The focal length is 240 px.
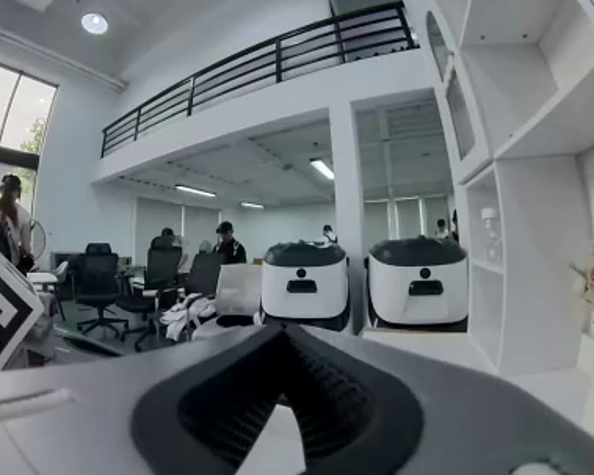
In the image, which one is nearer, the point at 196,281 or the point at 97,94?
the point at 196,281

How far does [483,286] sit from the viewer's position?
2.123 feet

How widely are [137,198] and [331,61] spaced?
504.1 cm

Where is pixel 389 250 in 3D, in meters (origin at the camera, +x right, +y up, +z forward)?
(0.479, -0.070, 1.198)

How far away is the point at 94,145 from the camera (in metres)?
3.87

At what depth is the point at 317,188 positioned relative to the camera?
16.106 feet

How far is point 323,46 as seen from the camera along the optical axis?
2.13 meters

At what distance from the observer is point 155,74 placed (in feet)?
10.97

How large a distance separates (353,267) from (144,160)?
11.010 ft

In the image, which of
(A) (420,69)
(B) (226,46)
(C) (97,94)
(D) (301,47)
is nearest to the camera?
(A) (420,69)

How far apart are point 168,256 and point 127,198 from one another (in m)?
3.53

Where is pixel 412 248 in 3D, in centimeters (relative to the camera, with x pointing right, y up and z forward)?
(57.5, -6.2, 112.5)

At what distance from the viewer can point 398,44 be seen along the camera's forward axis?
1.87 meters

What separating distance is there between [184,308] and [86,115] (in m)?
5.08

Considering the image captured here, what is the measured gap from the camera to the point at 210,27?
2.85 m

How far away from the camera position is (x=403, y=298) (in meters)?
1.10

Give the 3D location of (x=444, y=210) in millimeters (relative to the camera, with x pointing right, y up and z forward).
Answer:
(3123, 509, 4586)

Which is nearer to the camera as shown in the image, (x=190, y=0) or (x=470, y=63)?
(x=470, y=63)

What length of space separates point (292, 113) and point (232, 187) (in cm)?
320.9

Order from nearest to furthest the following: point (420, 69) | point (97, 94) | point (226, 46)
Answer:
point (420, 69) < point (226, 46) < point (97, 94)

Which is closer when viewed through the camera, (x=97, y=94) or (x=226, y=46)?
(x=226, y=46)

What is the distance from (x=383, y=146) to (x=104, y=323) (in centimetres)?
422.3

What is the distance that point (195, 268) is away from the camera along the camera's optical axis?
2.19 metres
